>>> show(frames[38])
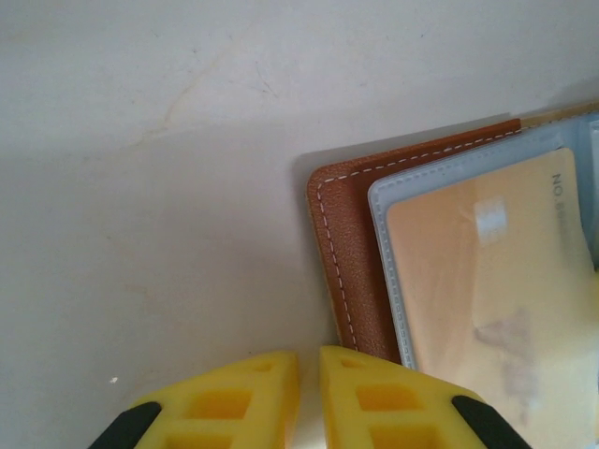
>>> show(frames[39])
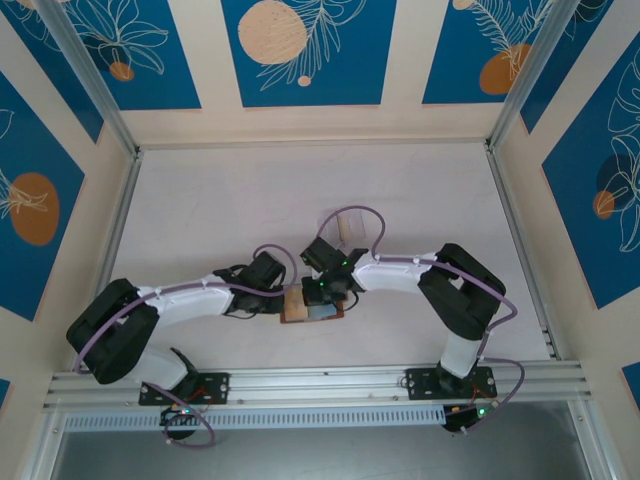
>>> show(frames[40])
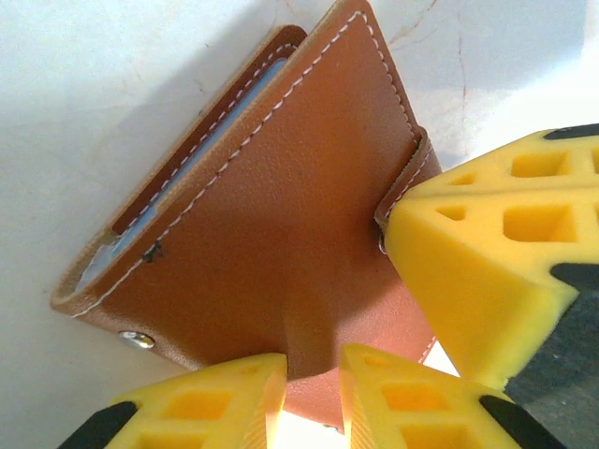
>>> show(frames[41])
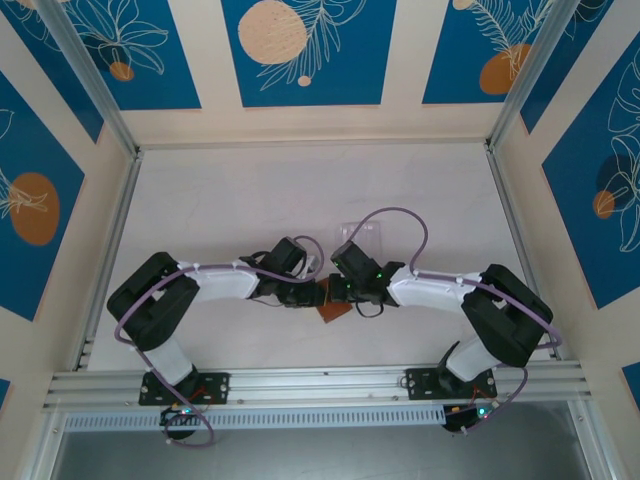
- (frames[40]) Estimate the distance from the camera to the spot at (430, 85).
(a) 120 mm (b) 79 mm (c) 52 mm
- a
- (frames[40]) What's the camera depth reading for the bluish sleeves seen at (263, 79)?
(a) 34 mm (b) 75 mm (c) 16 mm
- b
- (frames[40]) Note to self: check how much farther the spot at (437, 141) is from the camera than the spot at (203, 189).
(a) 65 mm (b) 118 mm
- a
